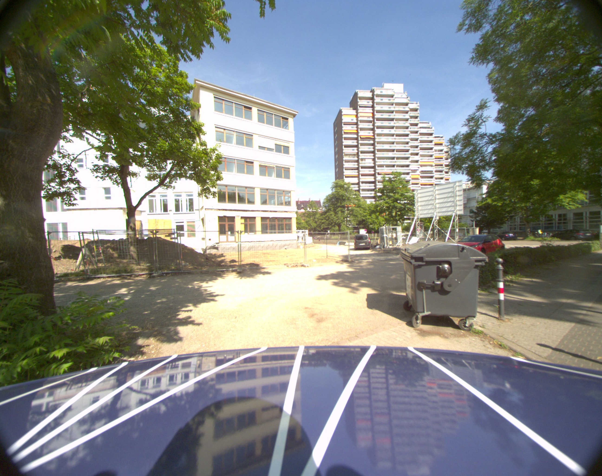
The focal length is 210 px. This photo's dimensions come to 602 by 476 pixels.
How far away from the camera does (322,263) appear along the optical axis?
44.0 ft

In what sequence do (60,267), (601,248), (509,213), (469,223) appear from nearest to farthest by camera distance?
(60,267)
(601,248)
(509,213)
(469,223)

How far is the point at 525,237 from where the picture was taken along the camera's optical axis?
32.4 metres

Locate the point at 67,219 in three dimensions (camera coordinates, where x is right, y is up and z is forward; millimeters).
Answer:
(-34121, 2982, 30753)

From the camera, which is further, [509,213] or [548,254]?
[509,213]

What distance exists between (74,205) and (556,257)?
45023 mm

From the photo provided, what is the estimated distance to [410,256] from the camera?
4.00 meters

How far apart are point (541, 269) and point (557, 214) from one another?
45308mm

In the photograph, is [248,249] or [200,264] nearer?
[200,264]

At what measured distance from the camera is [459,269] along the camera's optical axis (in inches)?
126

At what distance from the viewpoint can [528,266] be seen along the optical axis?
763cm

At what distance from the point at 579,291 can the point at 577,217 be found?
160 feet

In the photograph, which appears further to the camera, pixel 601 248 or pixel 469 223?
pixel 469 223

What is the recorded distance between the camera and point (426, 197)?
80.8ft

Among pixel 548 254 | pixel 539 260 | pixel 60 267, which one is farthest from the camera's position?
pixel 60 267

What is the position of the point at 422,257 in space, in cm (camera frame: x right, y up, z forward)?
(193, -27, 338)

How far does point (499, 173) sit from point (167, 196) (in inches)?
1424

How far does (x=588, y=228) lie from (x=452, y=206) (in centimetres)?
2987

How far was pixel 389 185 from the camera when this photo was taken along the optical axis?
1245 inches

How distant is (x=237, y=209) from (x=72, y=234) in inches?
851

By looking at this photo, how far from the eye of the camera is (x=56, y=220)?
3067 cm

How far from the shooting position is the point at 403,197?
30632 millimetres

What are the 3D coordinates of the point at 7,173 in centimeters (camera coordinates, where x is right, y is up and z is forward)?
(-325, 73, 233)
